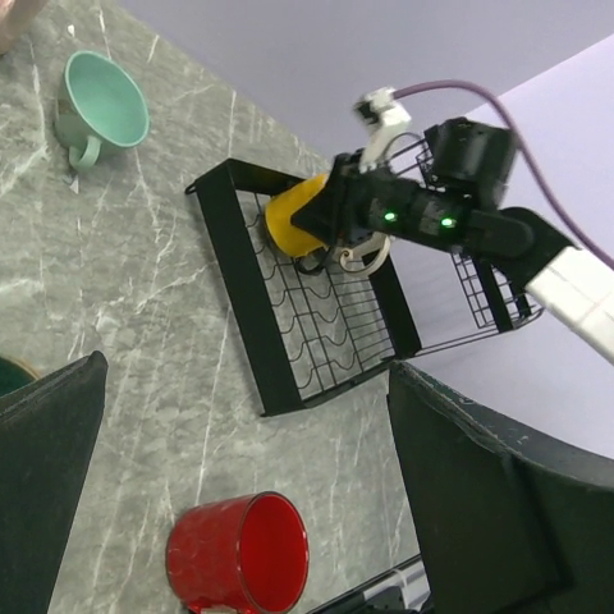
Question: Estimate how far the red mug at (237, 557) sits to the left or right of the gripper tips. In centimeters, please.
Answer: 1.4 centimeters left.

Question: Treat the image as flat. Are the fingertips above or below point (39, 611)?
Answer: Above.

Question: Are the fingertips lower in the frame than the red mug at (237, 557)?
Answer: No.

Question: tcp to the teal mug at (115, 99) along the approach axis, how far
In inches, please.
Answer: 15.0 inches.

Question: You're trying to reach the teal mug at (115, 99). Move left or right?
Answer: Left.

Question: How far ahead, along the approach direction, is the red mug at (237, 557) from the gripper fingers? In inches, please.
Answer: 0.4 inches.

